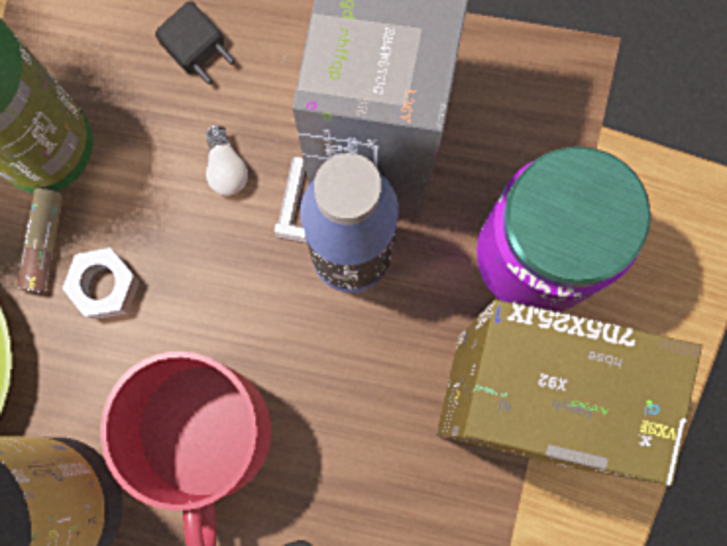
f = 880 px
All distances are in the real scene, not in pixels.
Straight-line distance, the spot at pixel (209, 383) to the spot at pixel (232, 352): 2.5 cm.
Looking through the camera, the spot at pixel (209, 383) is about 53.8 cm away.
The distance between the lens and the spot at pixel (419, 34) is 41.3 cm.
